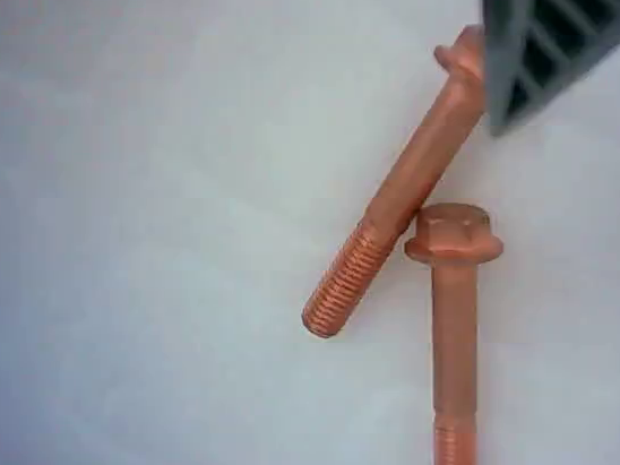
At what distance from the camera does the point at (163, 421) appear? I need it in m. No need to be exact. 0.21 m
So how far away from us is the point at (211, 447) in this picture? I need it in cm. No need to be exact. 21 cm
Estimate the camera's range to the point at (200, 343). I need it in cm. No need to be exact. 21 cm
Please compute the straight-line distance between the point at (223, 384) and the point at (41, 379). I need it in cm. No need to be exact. 7 cm
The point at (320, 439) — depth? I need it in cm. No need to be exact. 21 cm
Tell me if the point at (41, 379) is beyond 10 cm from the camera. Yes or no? yes
